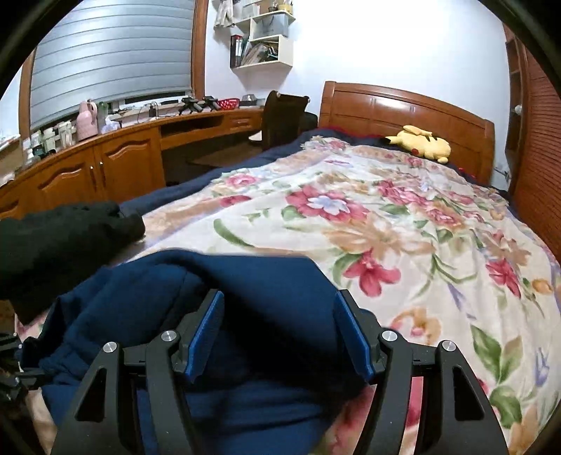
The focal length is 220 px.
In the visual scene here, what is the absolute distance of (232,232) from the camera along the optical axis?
370 millimetres

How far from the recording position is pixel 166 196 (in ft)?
1.748

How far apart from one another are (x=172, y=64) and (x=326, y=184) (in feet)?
5.589

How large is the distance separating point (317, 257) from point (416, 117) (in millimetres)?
1337

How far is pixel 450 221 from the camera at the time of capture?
0.439 m

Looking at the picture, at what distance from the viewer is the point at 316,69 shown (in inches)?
50.29

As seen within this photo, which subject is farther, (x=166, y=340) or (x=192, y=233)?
(x=192, y=233)

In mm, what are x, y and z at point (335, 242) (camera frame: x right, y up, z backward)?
(99, -13, -357)

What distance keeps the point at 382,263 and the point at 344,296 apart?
24.3 cm

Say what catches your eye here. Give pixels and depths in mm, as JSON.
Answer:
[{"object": "headboard", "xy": [386, 109], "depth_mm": 1112}]

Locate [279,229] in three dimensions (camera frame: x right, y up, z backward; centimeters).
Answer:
(0.6, 0.9, -38.6)

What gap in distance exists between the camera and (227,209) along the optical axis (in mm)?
440

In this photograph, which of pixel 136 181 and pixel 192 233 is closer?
pixel 192 233

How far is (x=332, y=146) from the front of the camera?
1093 millimetres

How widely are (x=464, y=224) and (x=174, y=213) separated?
2.360 feet

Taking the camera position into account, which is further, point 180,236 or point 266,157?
point 266,157

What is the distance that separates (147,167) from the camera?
103.9cm

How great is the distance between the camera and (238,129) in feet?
5.168
